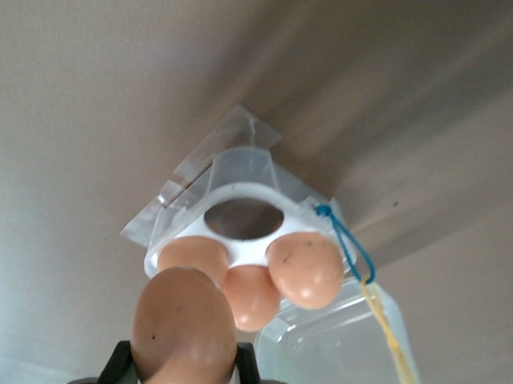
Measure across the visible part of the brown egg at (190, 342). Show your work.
Physical span ≈ 4.2 cm
Edges: (131, 342), (236, 342)
Span in pixels = 236 − 131 = 105 px
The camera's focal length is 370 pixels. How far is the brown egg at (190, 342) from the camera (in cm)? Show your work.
Depth = focal length × physical span ÷ span in pixels = 370 × 4.2 ÷ 105 = 14.8 cm
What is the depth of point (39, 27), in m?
0.157
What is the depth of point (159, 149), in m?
0.204
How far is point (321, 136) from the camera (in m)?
0.190
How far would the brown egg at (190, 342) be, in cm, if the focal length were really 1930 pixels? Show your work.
Depth = focal length × physical span ÷ span in pixels = 1930 × 4.2 ÷ 105 = 77.2 cm
